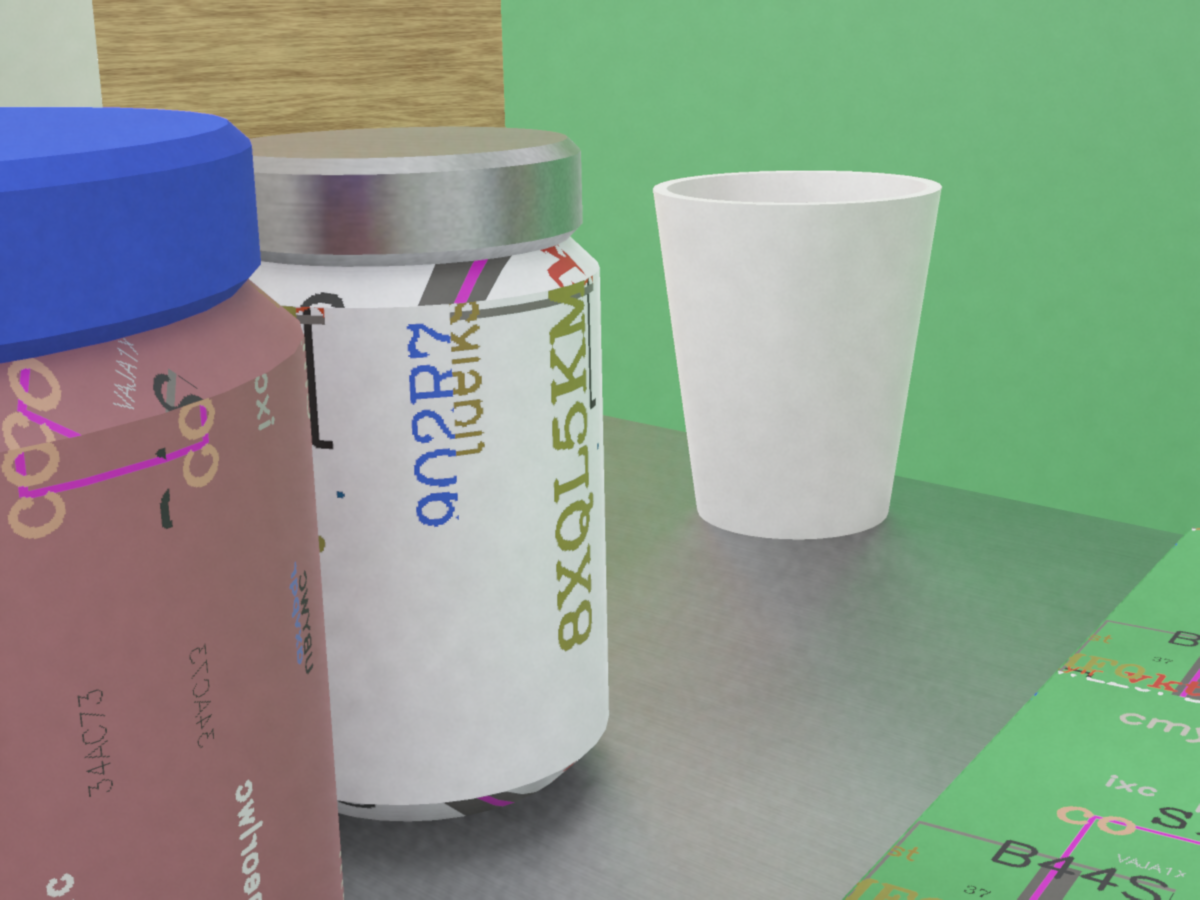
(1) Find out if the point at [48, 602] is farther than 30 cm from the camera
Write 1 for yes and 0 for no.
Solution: 0
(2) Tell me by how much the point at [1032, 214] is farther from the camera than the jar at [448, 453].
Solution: 52.8 cm
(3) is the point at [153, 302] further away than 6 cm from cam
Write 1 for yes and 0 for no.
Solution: 1
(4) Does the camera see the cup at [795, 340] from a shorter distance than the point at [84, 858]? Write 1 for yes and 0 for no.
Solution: 0
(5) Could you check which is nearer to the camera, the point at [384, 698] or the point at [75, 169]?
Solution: the point at [75, 169]
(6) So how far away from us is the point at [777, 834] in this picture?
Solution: 24.7 cm
